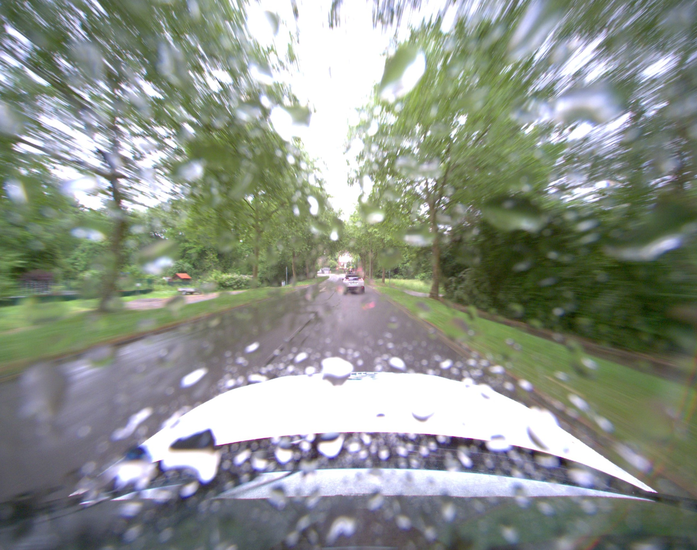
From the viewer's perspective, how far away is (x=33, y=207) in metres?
12.4

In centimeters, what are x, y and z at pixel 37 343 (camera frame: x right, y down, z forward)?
(-599, 132, 494)

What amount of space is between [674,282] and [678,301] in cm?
68

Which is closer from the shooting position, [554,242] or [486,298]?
[554,242]

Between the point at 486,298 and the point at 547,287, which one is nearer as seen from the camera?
the point at 547,287

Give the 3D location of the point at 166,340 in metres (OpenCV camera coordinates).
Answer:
(-5.67, 2.00, 7.92)

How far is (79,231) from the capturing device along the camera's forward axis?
3317cm

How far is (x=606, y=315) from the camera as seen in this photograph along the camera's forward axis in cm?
986

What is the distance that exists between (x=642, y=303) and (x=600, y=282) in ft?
4.46

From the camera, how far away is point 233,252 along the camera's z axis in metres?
62.3

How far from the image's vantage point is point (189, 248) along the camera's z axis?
206ft

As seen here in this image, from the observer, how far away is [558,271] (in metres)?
12.5

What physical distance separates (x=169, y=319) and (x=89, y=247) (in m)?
66.0

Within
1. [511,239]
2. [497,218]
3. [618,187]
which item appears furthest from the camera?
[497,218]

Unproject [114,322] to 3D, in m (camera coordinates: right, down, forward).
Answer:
(-6.45, 1.31, 7.03)

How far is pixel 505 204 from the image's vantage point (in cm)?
1414

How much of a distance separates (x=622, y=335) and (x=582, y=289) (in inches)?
80.3

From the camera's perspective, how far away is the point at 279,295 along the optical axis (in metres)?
19.1

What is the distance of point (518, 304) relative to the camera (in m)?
15.2

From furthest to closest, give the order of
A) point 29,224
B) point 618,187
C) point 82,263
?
1. point 82,263
2. point 29,224
3. point 618,187

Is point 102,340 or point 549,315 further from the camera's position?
point 549,315

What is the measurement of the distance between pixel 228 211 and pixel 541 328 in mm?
18322

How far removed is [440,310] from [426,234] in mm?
17871
